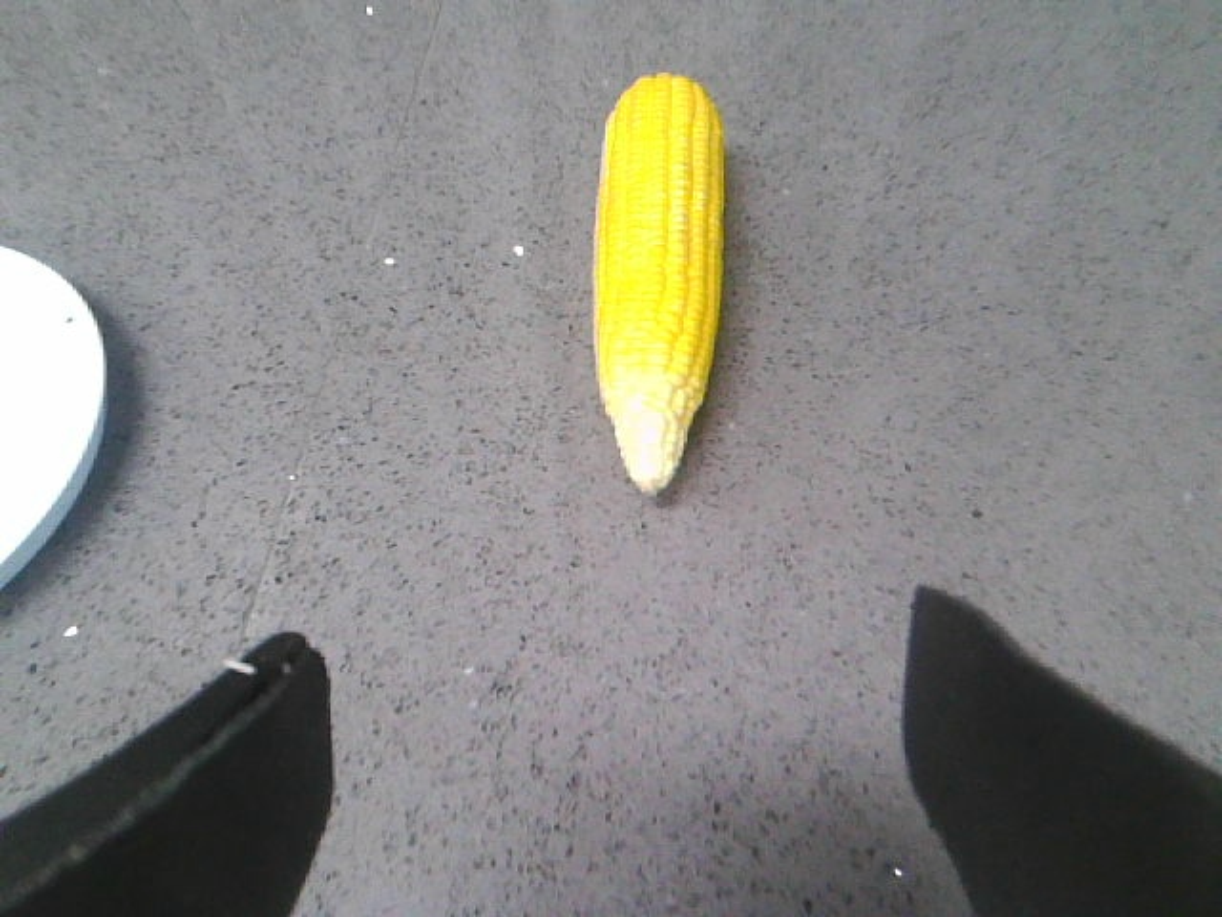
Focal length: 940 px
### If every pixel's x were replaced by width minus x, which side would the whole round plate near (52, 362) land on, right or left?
right

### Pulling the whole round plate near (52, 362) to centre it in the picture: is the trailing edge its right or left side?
left

